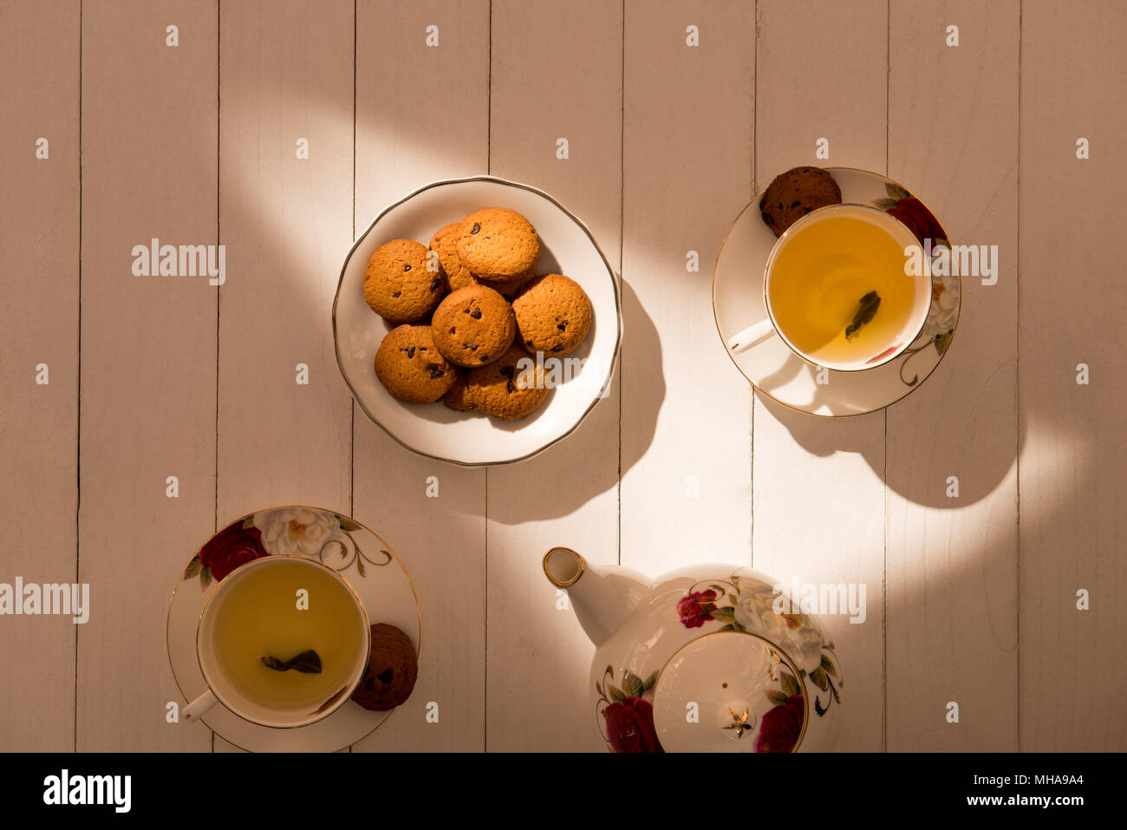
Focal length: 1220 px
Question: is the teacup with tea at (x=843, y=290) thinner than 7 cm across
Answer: No.

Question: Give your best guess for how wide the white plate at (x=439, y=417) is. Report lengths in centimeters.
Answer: It's about 17.1 cm across.

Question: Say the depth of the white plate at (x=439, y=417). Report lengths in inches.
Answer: Looks like 28.8 in.

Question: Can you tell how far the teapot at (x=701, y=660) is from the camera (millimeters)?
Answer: Approximately 622 mm.

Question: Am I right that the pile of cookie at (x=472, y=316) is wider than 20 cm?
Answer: No.

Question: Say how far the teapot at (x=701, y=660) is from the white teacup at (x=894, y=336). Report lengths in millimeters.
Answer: I'd say 226 mm.

